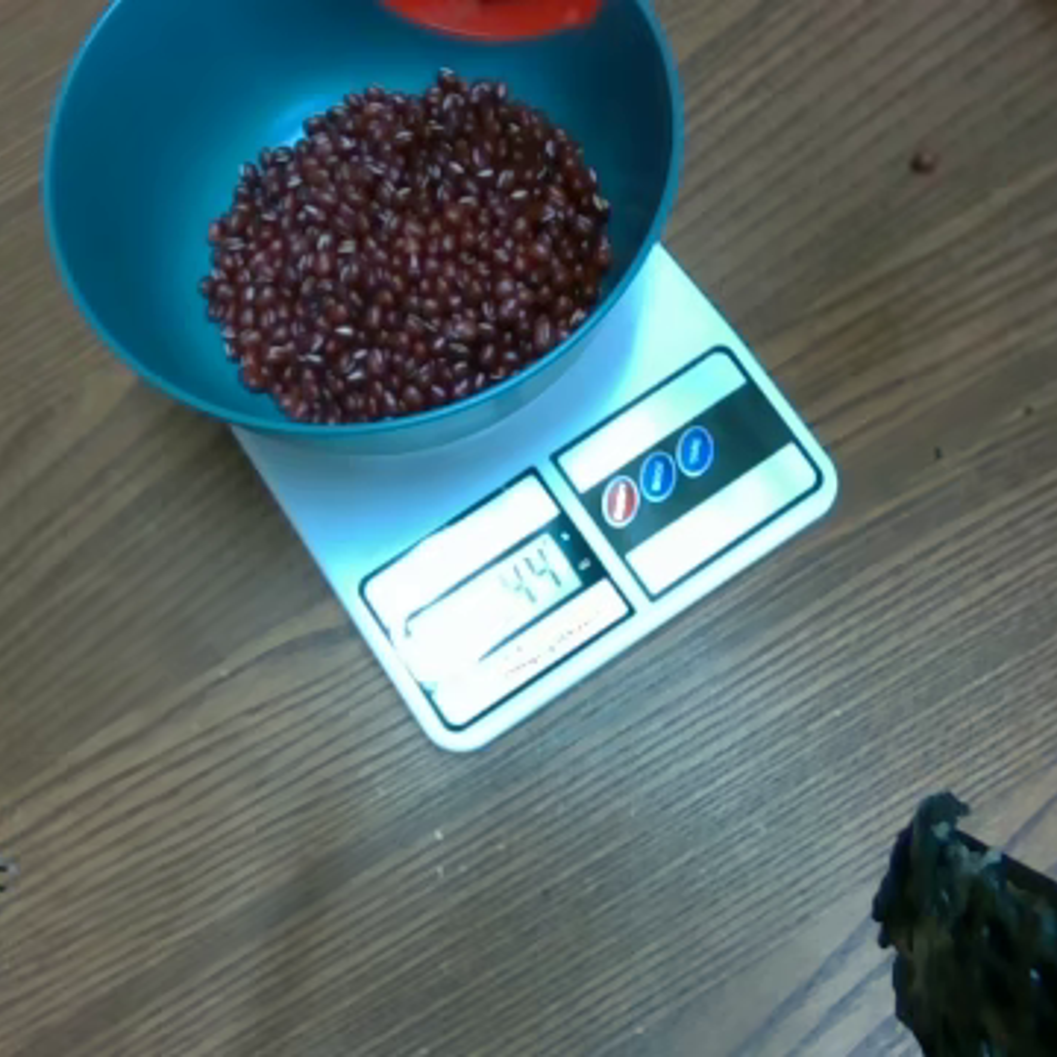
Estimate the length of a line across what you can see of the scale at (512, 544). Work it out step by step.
Physical size: about 15.2 cm
Opposite edges: (342, 599), (744, 343)
Size in the image = sqrt((744 - 342)^2 + (599 - 343)^2) = 477 px
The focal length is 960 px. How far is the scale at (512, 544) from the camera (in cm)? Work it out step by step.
Distance = focal length * physical size / size in the image = 960 * 15.2 / 477 = 30.6 cm
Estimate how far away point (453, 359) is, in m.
0.280
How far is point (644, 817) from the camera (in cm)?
29.2
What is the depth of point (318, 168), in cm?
30.5
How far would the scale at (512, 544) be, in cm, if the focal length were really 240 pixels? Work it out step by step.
Distance = focal length * physical size / size in the image = 240 * 15.2 / 477 = 7.6 cm
